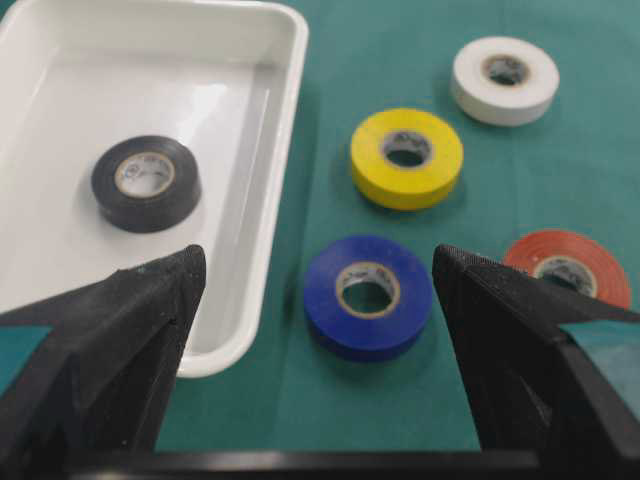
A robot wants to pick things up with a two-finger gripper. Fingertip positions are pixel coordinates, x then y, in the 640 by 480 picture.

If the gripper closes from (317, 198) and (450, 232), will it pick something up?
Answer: No

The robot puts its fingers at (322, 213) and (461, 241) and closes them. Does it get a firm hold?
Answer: No

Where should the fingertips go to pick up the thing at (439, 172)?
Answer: [[339, 151], [469, 175]]

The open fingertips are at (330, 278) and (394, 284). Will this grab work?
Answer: No

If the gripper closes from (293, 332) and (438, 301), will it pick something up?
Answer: Yes

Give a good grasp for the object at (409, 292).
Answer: [[291, 289], [441, 315]]

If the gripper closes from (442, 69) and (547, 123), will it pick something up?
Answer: Yes

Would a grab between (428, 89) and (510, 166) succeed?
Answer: No

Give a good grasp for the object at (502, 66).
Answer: [[443, 70], [560, 102]]

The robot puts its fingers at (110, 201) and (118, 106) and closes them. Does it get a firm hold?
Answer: No

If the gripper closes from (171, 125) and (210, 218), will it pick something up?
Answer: No

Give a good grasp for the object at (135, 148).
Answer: [[81, 210], [214, 171]]

